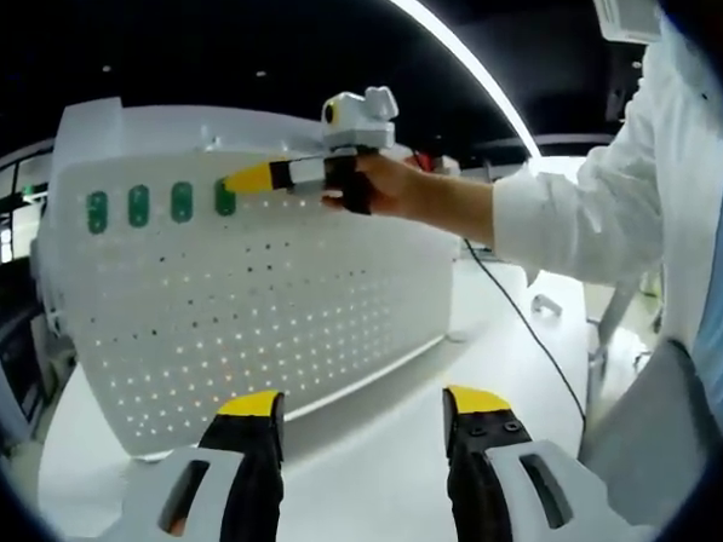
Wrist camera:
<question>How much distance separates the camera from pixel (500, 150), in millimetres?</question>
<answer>4374mm.</answer>
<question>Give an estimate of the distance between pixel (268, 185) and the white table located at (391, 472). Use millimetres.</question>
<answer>337mm.</answer>
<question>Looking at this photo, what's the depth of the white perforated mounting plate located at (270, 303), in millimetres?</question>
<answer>303mm.</answer>
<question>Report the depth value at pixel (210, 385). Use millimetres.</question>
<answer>251mm.</answer>
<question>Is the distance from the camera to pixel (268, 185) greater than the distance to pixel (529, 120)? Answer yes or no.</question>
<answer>No.</answer>
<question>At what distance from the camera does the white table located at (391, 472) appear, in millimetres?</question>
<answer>230mm.</answer>
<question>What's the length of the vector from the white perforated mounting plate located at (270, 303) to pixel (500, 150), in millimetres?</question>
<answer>5676mm.</answer>
